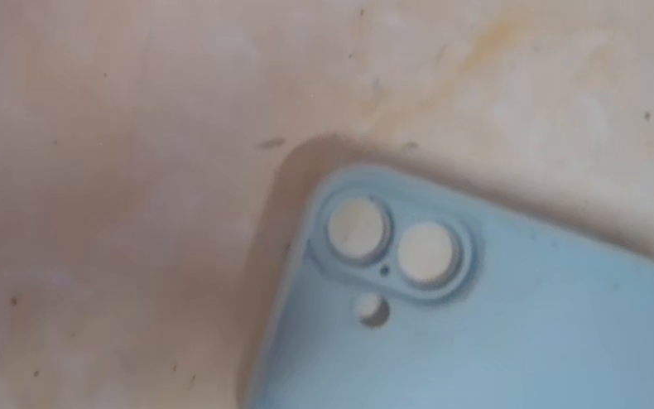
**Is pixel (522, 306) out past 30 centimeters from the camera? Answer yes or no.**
no

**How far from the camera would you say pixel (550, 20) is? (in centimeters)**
14.6 centimeters

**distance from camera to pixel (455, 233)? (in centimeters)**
14.5 centimeters

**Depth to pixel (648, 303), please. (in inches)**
5.9 inches

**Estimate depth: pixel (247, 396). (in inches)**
5.4 inches

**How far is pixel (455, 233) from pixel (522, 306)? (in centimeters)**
2.3 centimeters

